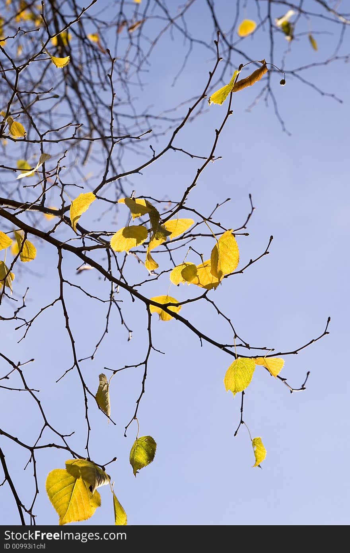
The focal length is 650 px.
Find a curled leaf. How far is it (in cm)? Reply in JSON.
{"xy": [142, 453], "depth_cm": 80.1}
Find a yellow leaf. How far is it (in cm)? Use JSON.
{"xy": [70, 496], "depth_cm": 73.1}
